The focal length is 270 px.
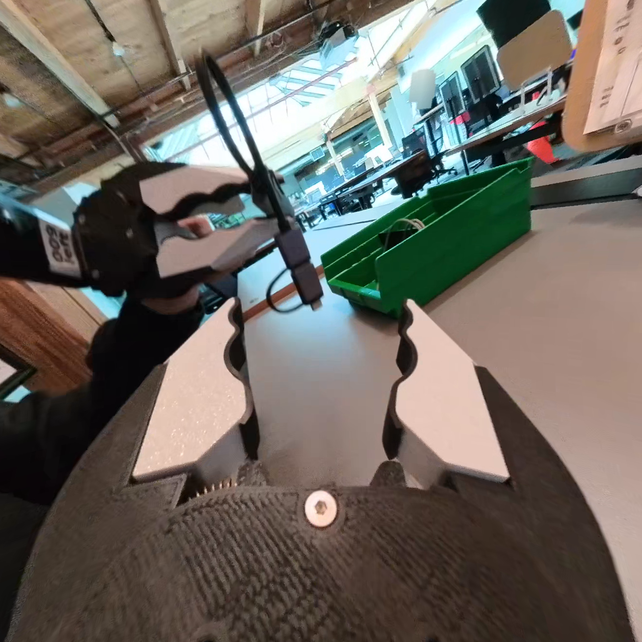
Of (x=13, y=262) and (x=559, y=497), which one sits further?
(x=13, y=262)

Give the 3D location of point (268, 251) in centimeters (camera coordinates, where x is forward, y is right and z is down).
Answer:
(262.7, -51.7, -67.7)

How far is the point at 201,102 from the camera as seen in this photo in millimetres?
4390

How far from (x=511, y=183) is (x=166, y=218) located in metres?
0.431

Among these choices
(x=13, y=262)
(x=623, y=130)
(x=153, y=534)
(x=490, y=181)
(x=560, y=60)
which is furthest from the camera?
(x=560, y=60)

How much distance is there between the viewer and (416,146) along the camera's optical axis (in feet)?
12.648

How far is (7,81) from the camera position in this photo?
286.1cm

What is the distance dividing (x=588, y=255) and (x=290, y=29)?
20.783ft

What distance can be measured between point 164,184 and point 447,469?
226 mm

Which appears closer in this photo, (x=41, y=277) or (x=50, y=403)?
(x=41, y=277)

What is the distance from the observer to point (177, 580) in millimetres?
41

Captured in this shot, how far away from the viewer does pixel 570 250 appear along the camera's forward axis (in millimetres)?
331

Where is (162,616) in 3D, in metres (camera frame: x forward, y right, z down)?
(0.038, -0.023, 0.042)

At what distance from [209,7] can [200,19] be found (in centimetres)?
19.0

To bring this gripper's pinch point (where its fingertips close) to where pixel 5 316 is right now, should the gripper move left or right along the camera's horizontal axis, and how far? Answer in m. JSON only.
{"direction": "left", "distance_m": 0.686}

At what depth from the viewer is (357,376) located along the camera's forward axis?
1.080 ft

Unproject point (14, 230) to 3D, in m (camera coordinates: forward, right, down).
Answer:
(0.149, -0.170, -0.050)

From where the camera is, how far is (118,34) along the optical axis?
306.6 centimetres

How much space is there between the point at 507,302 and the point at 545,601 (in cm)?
33.1

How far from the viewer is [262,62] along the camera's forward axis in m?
4.406

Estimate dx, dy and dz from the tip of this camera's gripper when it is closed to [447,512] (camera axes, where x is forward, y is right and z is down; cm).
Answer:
(-10.4, 2.3, 4.9)

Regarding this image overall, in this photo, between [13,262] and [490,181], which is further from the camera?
[490,181]

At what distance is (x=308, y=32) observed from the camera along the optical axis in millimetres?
4542

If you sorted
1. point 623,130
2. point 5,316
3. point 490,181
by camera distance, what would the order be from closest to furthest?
point 623,130
point 490,181
point 5,316

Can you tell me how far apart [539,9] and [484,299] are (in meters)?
1.910

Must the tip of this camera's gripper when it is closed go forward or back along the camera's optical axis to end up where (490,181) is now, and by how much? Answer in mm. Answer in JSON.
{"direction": "forward", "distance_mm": 287}

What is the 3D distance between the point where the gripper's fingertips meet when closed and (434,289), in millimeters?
284
